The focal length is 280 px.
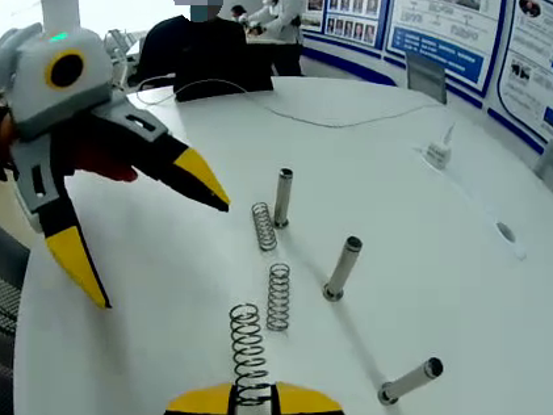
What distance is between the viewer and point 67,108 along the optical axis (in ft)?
0.46

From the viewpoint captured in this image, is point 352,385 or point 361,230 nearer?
point 352,385

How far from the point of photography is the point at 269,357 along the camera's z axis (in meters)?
0.16

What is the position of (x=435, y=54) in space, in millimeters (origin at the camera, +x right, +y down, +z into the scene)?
(1385, -1394, 1857)

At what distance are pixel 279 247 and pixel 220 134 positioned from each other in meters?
0.24

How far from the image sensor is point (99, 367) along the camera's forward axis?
0.445 ft

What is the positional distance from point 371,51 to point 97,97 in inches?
124.50

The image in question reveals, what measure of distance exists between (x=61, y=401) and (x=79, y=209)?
21.3 cm

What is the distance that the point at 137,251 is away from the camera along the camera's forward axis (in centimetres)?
21.9

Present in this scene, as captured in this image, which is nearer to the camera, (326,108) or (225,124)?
(225,124)

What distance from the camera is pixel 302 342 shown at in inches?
6.78

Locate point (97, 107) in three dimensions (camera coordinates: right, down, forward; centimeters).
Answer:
(-12.6, -8.0, 16.3)

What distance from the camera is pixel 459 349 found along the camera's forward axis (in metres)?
0.17

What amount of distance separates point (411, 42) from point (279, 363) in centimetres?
284.2

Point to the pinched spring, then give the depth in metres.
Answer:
(246, 347), 0.164 metres

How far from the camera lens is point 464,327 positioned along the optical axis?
187 millimetres

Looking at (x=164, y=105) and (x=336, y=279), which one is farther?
(x=164, y=105)

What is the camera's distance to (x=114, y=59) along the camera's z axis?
323.4cm
